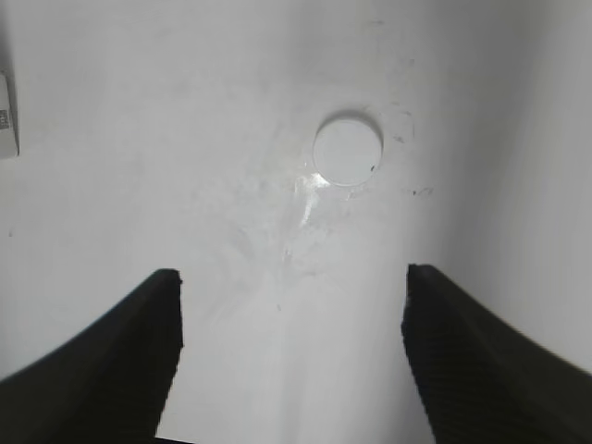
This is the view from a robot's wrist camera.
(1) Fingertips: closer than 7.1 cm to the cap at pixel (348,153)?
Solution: no
